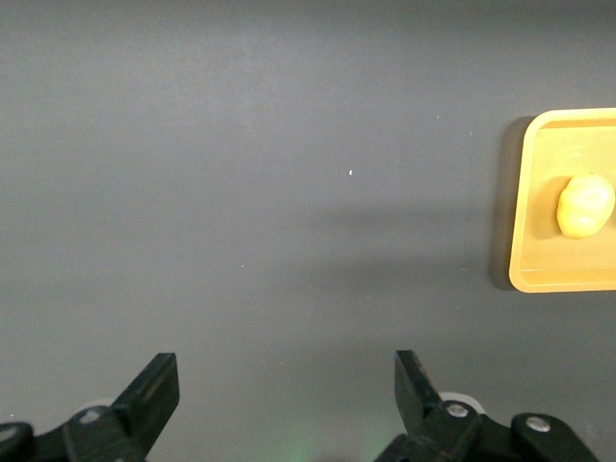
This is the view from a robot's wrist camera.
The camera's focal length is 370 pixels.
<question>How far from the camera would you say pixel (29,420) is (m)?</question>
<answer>About 0.669 metres</answer>
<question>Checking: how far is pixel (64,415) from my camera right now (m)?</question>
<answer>About 0.666 metres</answer>
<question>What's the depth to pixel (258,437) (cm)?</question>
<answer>About 67.6 centimetres</answer>
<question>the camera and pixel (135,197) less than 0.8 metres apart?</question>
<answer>Yes</answer>
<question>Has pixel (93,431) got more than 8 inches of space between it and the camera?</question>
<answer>No</answer>
